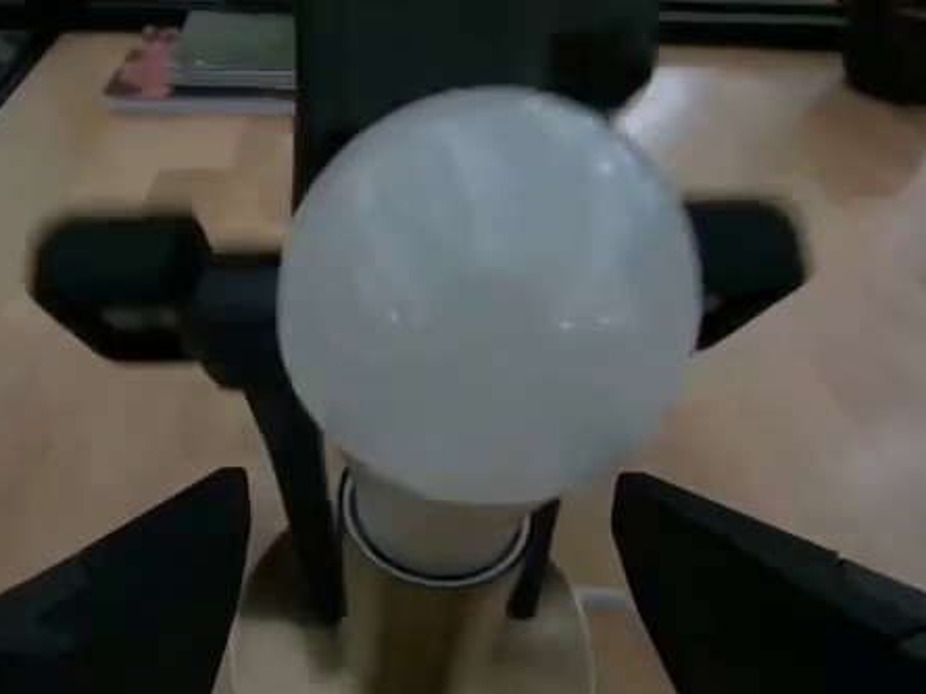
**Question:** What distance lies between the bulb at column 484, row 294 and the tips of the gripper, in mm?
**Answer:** 40

